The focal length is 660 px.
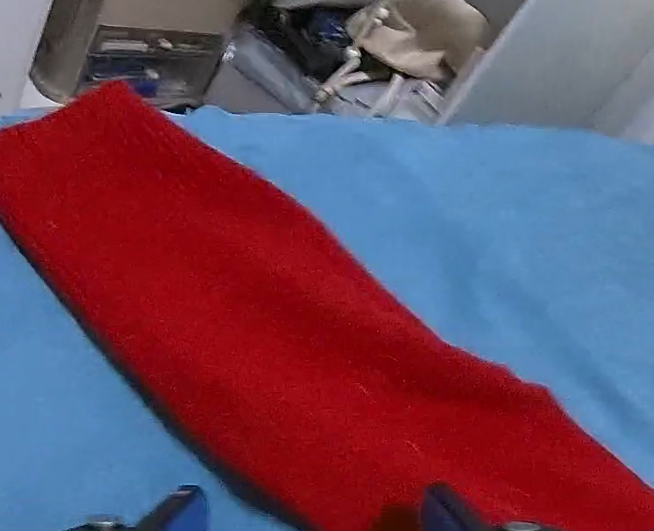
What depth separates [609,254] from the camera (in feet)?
1.475

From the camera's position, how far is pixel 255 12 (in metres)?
0.871

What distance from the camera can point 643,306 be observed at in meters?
0.425

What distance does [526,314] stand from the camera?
31.6cm

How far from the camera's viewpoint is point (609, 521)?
7.13 inches

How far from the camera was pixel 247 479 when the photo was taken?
172mm

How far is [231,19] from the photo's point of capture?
0.837 meters

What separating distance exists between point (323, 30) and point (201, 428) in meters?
0.742

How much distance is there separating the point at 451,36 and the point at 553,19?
137 mm

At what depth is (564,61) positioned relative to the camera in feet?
2.900

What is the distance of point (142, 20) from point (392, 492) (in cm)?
72.0

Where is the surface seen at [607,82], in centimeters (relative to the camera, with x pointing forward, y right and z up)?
(111.7, 51.8, 35.4)

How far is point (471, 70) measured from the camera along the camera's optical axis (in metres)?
0.757

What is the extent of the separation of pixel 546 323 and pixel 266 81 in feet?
1.961

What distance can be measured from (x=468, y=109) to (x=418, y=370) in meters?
0.629

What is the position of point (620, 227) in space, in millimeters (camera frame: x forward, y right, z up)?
(511, 245, 37)

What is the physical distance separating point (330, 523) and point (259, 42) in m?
0.768

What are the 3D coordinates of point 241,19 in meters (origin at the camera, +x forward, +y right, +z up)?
(0.870, -0.117, 0.347)

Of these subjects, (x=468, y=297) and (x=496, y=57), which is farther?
(x=496, y=57)
